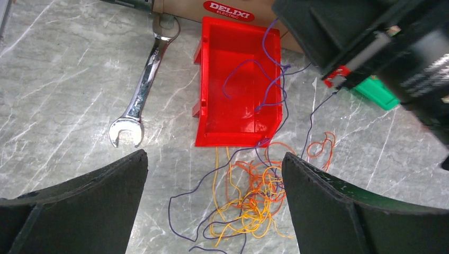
Q: Fingertips to the wrench: how far?
A: 9.4 in.
Q: What depth would a depth sensor at the camera report for the red plastic bin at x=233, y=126?
A: 15.5 in.
Q: how far left or right do the fingers have to go to be in line with the red plastic bin
A: 0.8 in right.
